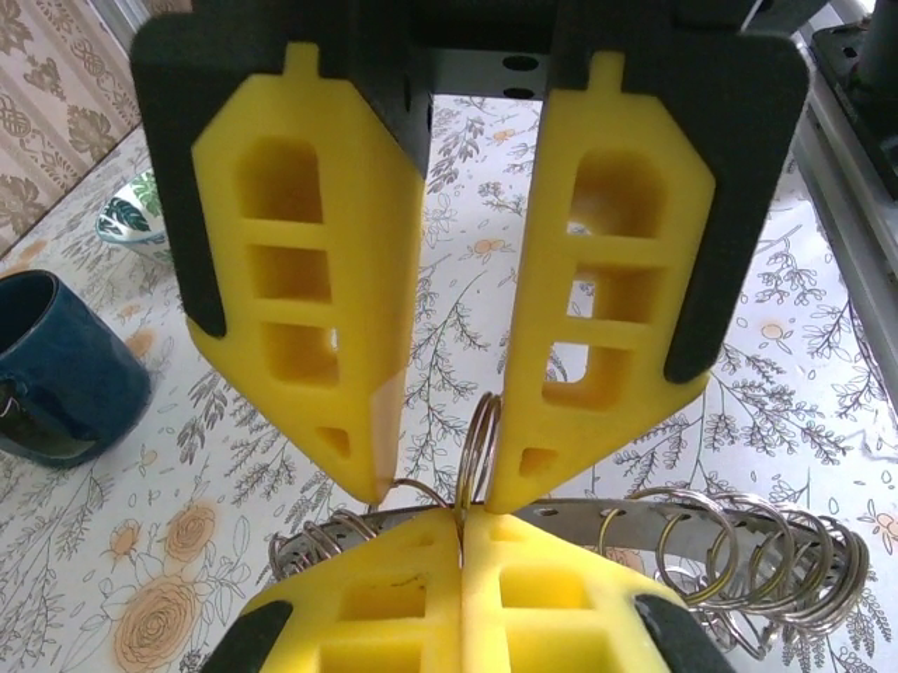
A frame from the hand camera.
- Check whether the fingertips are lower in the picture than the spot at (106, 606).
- No.
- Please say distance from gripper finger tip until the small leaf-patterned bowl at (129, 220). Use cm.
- Around 44.6 centimeters.
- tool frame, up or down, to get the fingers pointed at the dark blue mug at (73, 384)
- Down.
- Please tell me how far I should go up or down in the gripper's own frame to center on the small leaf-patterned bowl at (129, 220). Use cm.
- Down: 3.3 centimeters.
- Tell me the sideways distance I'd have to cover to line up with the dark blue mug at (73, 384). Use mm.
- Left: 208 millimeters.
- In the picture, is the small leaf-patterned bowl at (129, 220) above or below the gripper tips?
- Above.
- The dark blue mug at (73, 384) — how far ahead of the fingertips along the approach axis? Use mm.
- Around 181 millimeters.
